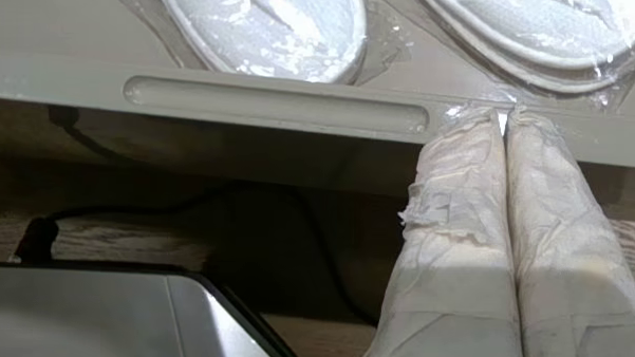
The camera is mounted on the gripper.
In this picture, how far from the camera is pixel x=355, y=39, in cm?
45.0
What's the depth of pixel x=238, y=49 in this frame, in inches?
18.2
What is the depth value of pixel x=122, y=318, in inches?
24.4
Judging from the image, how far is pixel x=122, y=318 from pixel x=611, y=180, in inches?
18.2
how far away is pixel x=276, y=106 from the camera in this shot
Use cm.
27.5
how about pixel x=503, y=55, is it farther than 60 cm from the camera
no
